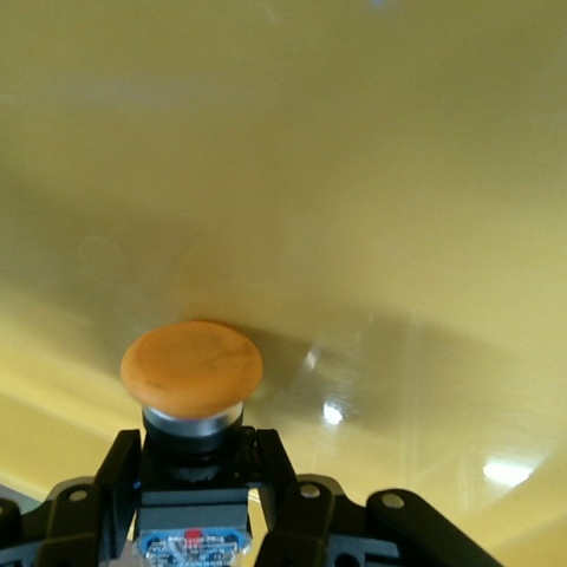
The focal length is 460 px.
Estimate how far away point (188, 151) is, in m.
0.107
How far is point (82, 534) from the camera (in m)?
0.094
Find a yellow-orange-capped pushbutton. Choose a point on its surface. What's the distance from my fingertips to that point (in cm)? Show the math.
Where the fingertips would meet: at (199, 451), depth ≈ 16.4 cm
Yellow-orange-capped pushbutton: at (191, 369), depth ≈ 12.4 cm
Forward = object depth − fingertip depth = 12.4 − 16.4 = -4.0 cm
Right of the fingertips ≈ 0.1 cm
Down from the fingertips ≈ -3.7 cm
Total distance = √(forward² + right² + down²) = √((-4.0)² + 0.1² + (-3.7)²) = 5.4 cm
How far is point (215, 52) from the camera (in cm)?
9.1
